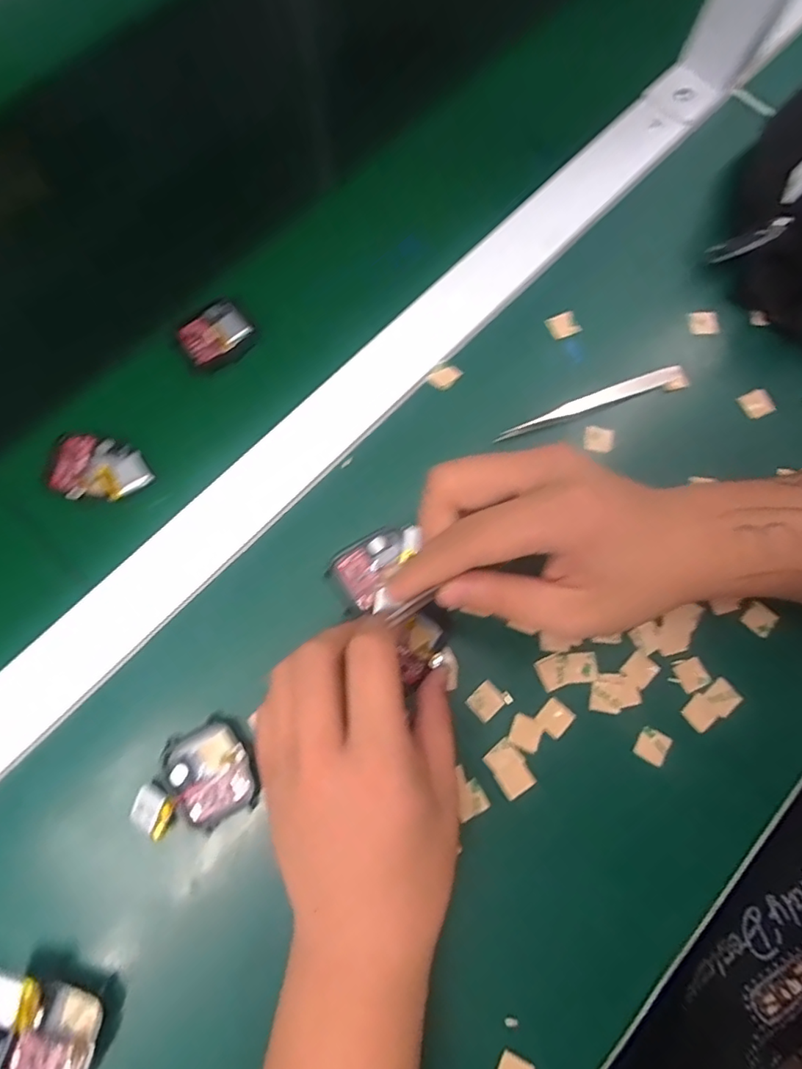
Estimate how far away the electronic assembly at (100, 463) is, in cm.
30.6
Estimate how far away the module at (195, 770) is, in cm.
26.8
